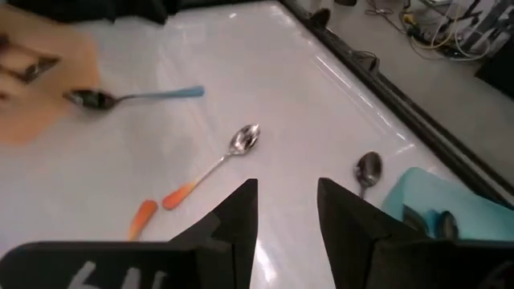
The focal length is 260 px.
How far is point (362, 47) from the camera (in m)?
2.28
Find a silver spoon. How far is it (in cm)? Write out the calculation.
Pixel: (245, 139)
Opposite edges: (168, 209), (259, 127)
Size in the image = √((259 − 168)² + (209 − 127)²) = 122 px
Real size ≈ 17.4 cm
Depth = focal length × real size / size in the image = 260 × 17.4 / 122 = 37.1 cm
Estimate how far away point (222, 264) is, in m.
0.06
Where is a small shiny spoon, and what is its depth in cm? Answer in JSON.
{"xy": [93, 99], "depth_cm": 38.7}
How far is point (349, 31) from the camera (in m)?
2.44
